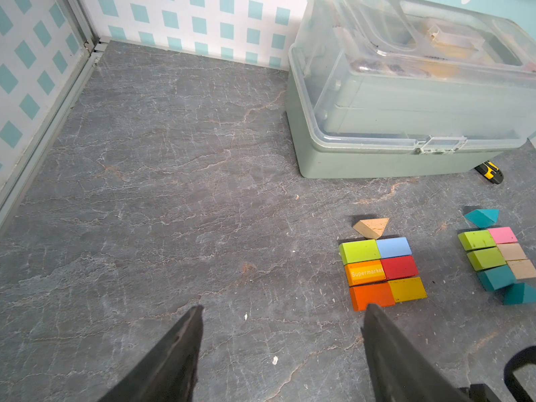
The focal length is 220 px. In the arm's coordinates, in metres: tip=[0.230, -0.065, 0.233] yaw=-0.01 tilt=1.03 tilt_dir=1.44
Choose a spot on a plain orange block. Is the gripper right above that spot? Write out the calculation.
Plain orange block: pixel (376, 293)
Going straight down, the gripper lands at: (247, 336)
Offset right in the picture ≈ 0.183 m
Offset up in the picture ≈ 0.050 m
Picture right, in the arm's axes = (cos(yaw), sin(yaw)) = (cos(-0.01), sin(-0.01)) = (1.000, -0.010)
Picture up, in the arm's axes = (-sin(yaw), cos(yaw)) = (0.010, 1.000)
Move = offset right * picture right + offset up * picture up = 0.183 * (1.000, -0.010) + 0.050 * (0.010, 1.000) = (0.183, 0.048) m
Goal = tip + move = (0.230, -0.065) + (0.183, 0.048) = (0.413, -0.017) m
Length of the move = sqrt(0.183^2 + 0.048^2) = 0.189 m
Lined up (within 0.02 m)? 0.189 >= 0.02, so no
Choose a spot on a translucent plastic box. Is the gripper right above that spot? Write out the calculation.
Translucent plastic box: pixel (425, 77)
Going straight down, the gripper lands at: (247, 336)
Offset right in the picture ≈ 0.182 m
Offset up in the picture ≈ 0.250 m
Picture right, in the arm's axes = (cos(yaw), sin(yaw)) = (cos(-0.01), sin(-0.01)) = (1.000, -0.010)
Picture up, in the arm's axes = (-sin(yaw), cos(yaw)) = (0.010, 1.000)
Move = offset right * picture right + offset up * picture up = 0.182 * (1.000, -0.010) + 0.250 * (0.010, 1.000) = (0.184, 0.248) m
Goal = tip + move = (0.230, -0.065) + (0.184, 0.248) = (0.414, 0.183) m
Length of the move = sqrt(0.184^2 + 0.248^2) = 0.309 m
Lined up (within 0.02 m)? 0.309 >= 0.02, so no
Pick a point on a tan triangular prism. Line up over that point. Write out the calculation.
Tan triangular prism: pixel (371, 228)
Going straight down, the gripper lands at: (247, 336)
Offset right in the picture ≈ 0.187 m
Offset up in the picture ≈ 0.141 m
Picture right, in the arm's axes = (cos(yaw), sin(yaw)) = (cos(-0.01), sin(-0.01)) = (1.000, -0.010)
Picture up, in the arm's axes = (-sin(yaw), cos(yaw)) = (0.010, 1.000)
Move = offset right * picture right + offset up * picture up = 0.187 * (1.000, -0.010) + 0.141 * (0.010, 1.000) = (0.188, 0.139) m
Goal = tip + move = (0.230, -0.065) + (0.188, 0.139) = (0.418, 0.074) m
Length of the move = sqrt(0.188^2 + 0.139^2) = 0.234 m
Already lined up (within 0.02 m)? 0.234 >= 0.02, so no
